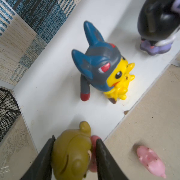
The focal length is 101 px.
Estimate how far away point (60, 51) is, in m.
0.190
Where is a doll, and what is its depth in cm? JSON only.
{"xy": [72, 155], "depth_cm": 7.0}
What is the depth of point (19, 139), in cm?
39.3
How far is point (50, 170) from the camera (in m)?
0.081
